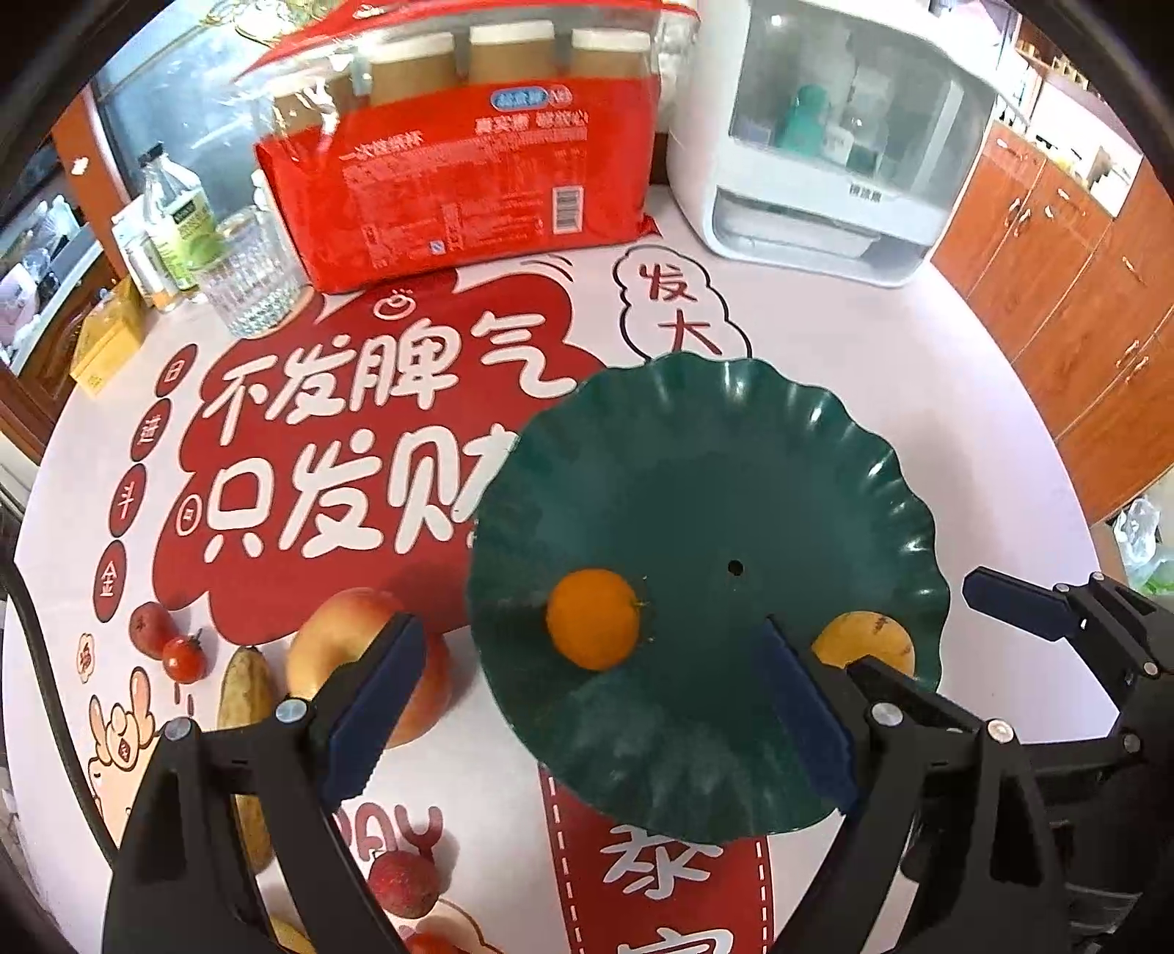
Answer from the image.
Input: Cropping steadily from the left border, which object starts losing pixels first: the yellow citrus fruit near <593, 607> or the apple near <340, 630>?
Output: the apple
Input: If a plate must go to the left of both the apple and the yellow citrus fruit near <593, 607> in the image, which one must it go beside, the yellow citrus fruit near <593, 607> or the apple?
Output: the apple
